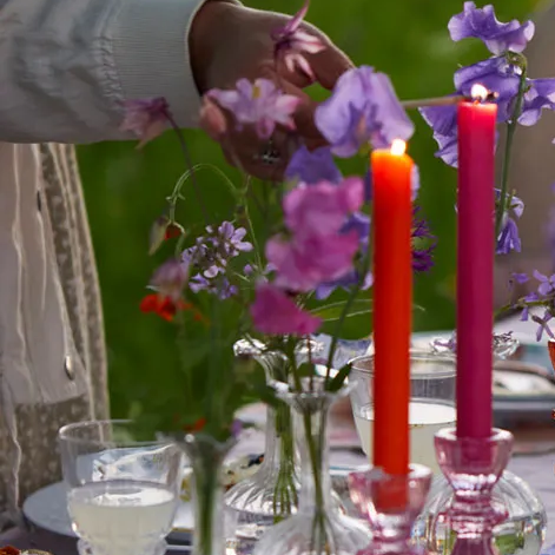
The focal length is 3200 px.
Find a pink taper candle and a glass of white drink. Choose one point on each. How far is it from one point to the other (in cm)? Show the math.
Pink taper candle: at (476, 265), depth ≈ 144.8 cm
Glass of white drink: at (119, 540), depth ≈ 148.9 cm
Gap across the image ≈ 21.1 cm
Depth gap = 148.9 − 144.8 = 4.1 cm
Distance = √(gap across the image² + depth gap²) = √(21.1² + 4.1²) = 21.5 cm
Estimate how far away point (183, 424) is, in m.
1.339
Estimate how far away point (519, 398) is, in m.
2.178
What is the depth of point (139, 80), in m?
1.633
